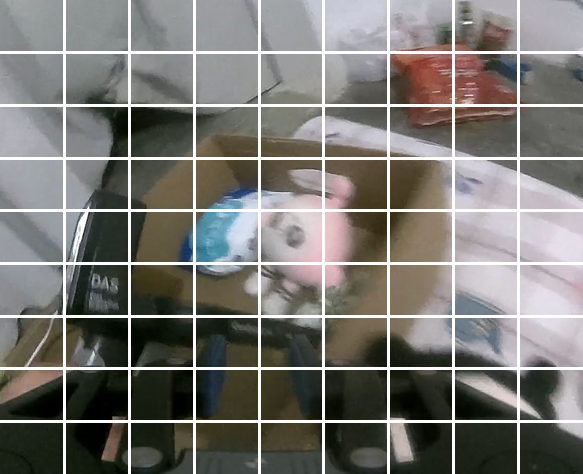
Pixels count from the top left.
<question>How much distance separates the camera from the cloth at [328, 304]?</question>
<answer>342 millimeters</answer>
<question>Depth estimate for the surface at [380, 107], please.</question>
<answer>1288 millimeters</answer>
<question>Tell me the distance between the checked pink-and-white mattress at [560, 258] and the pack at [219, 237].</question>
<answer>375 millimeters</answer>
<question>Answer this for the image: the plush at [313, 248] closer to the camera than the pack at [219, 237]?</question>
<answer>yes</answer>
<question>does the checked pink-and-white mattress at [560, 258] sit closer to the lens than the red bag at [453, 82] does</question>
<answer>yes</answer>
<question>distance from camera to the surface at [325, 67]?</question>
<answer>1363 millimeters</answer>
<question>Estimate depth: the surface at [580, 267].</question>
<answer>319 millimeters</answer>
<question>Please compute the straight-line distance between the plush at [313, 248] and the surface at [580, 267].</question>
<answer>286 millimeters</answer>
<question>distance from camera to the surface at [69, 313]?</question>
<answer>182 millimeters</answer>
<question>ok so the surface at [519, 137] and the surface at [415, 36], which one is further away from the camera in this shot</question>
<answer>the surface at [415, 36]</answer>
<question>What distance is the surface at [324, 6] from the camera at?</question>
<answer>1221 millimeters</answer>
